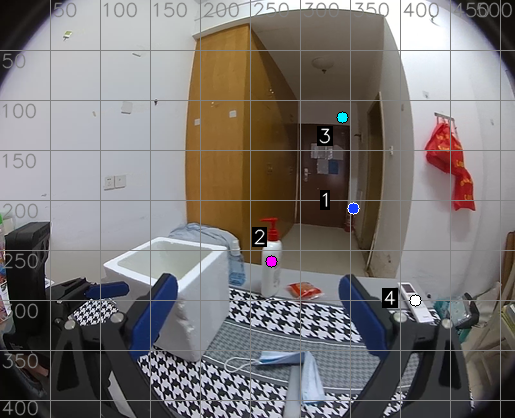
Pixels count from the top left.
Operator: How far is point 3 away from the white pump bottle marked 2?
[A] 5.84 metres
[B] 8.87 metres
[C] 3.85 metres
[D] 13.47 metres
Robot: [C]
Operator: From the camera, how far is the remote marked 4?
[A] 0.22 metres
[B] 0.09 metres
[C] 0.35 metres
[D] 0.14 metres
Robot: [C]
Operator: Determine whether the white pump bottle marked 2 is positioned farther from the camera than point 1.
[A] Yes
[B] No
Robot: [B]
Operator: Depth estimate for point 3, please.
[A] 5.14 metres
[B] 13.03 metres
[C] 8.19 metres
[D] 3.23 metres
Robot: [D]
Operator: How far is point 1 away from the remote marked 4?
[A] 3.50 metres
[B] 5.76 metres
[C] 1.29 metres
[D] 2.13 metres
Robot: [A]
